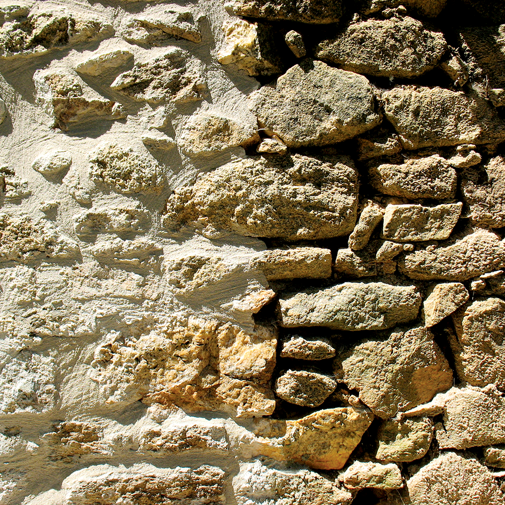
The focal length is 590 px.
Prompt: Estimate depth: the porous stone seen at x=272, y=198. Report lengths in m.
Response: about 1.29m

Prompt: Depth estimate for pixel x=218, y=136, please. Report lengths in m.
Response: about 1.29m

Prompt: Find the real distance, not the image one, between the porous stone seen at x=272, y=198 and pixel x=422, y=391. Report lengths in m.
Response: about 0.54m

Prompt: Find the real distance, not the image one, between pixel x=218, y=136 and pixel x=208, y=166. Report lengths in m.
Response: about 0.07m

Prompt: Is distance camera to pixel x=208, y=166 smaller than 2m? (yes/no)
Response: yes

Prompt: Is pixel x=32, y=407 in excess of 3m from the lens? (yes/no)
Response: no

